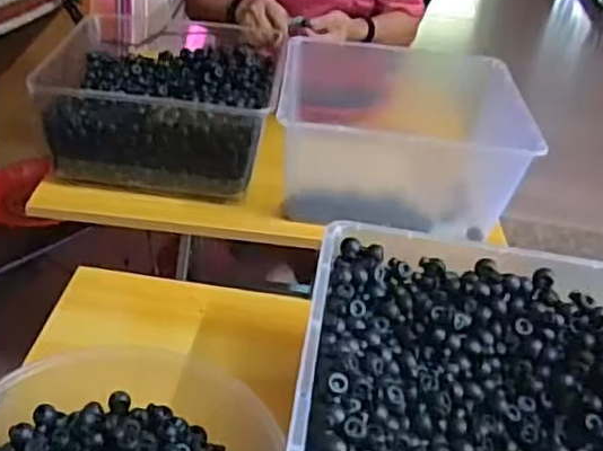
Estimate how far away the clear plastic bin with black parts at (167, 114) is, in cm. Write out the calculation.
Edges: (27, 88), (275, 88)
Physical size ≈ 34.6 cm
Size in pixels = 275 - 27 = 248 px
Focal length ≈ 730 px
Distance = focal length × physical size / size in pixels = 730 × 34.6 / 248 = 101.8 cm
